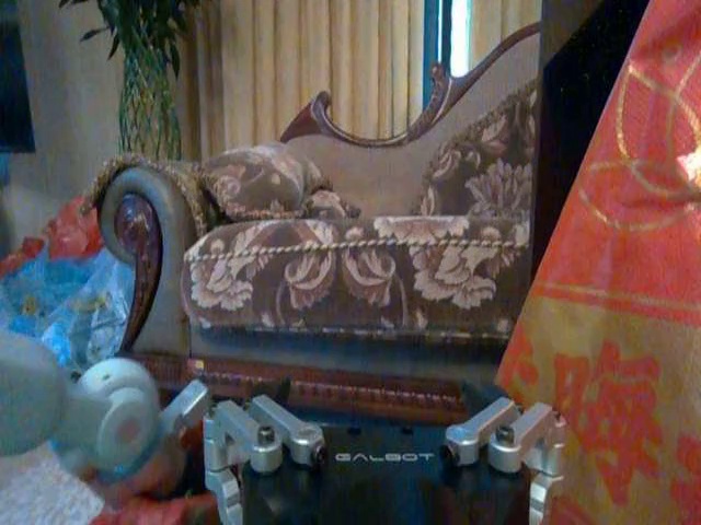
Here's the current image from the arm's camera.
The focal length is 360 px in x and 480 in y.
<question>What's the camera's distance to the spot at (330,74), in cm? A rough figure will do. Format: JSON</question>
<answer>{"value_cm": 240}</answer>
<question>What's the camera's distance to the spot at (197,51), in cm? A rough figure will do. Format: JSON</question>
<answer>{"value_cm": 266}</answer>
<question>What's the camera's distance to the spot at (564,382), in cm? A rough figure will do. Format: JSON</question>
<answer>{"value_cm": 16}</answer>
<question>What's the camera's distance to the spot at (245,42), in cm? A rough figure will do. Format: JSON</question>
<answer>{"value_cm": 256}</answer>
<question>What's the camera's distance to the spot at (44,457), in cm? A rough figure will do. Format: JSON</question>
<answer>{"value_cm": 97}</answer>
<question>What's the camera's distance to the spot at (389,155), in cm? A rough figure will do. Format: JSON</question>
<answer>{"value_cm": 176}</answer>
